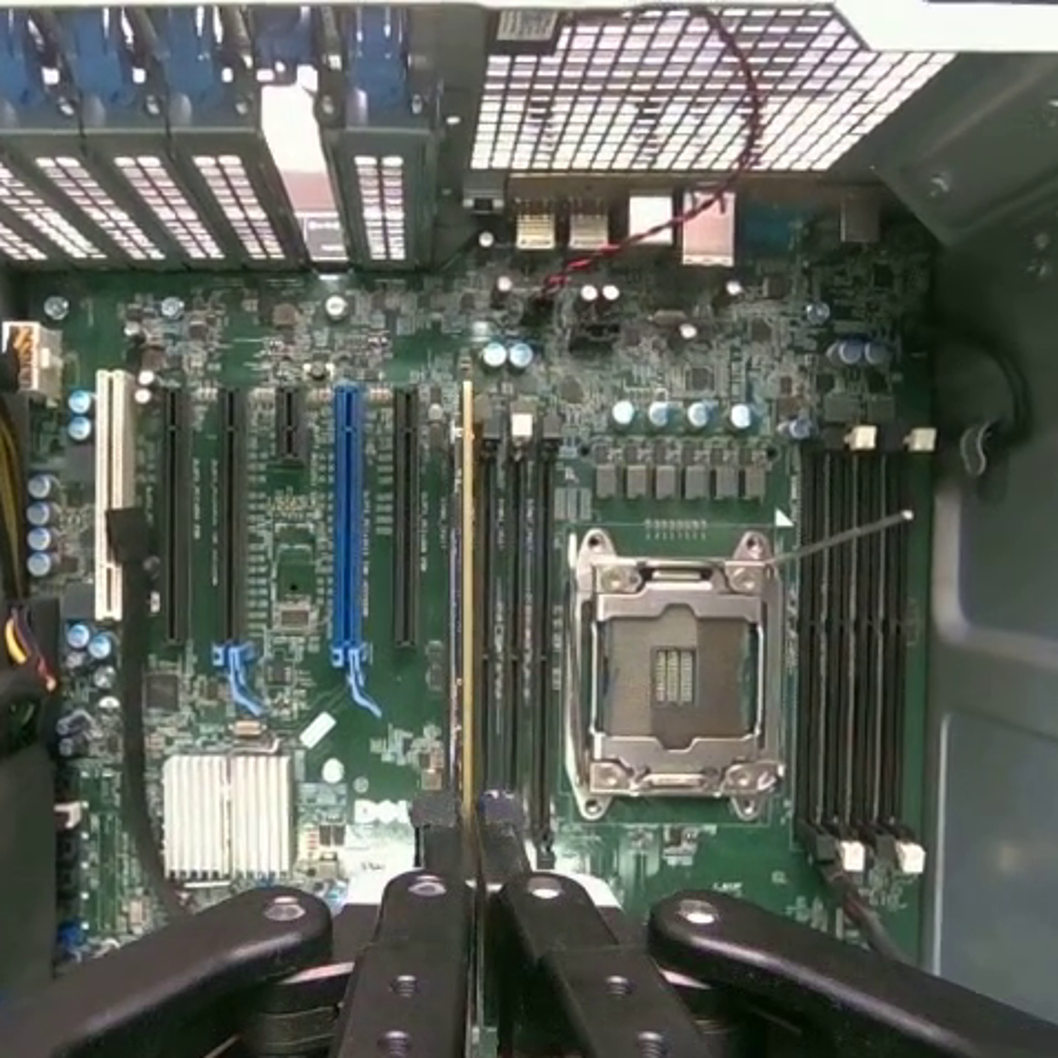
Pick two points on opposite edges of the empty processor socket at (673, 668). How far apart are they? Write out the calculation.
Physical span ~ 8.2 cm
Edge pixels: (672, 794), (675, 559)
Apparent span = sqrt((675 - 672)**2 + (794 - 559)**2) = 235 px
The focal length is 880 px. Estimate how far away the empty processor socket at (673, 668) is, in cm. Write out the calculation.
Distance = focal length * physical span / apparent span = 880 * 8.2 / 235 = 30.7 cm
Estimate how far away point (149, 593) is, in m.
0.311
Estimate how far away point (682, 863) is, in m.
0.311
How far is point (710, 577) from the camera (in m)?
0.306
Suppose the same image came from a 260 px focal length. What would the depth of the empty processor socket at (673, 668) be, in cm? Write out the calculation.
Distance = focal length * physical span / apparent span = 260 * 8.2 / 235 = 9.1 cm
